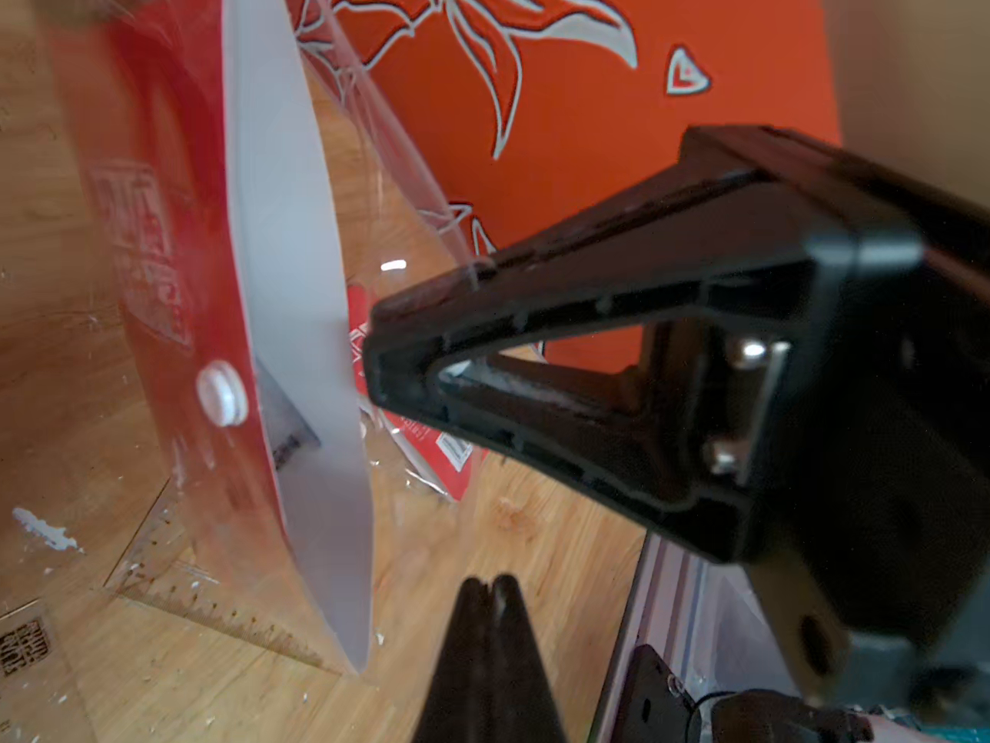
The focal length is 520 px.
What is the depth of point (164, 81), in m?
0.082
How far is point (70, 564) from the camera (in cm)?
22.3
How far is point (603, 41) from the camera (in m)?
0.481
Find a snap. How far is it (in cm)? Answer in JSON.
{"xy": [220, 394], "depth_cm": 8.9}
